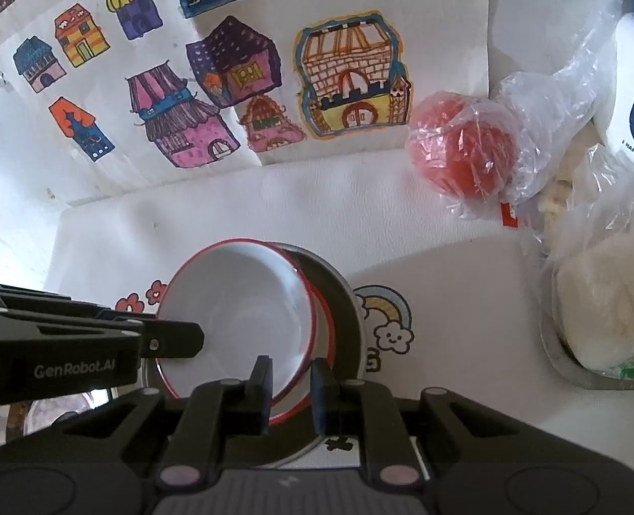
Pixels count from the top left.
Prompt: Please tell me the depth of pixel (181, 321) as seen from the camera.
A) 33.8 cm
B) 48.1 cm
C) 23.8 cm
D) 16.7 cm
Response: D) 16.7 cm

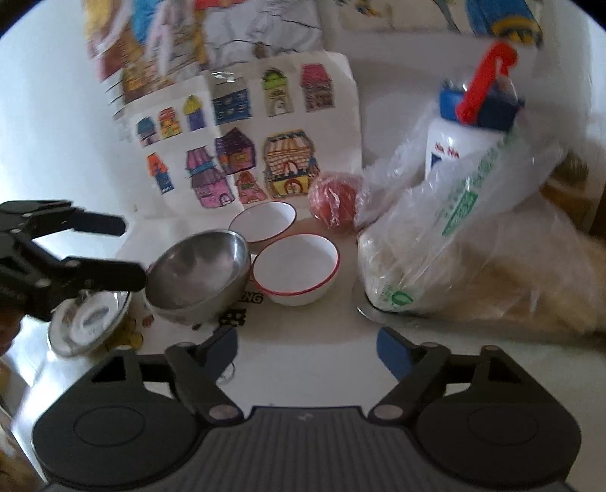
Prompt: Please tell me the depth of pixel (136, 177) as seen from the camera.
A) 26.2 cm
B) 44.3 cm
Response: B) 44.3 cm

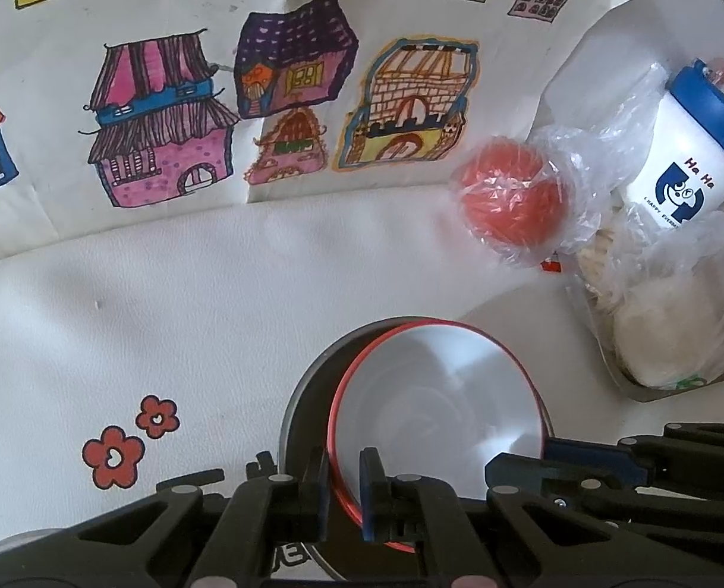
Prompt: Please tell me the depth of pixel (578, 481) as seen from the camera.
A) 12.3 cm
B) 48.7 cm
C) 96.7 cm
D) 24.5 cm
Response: A) 12.3 cm

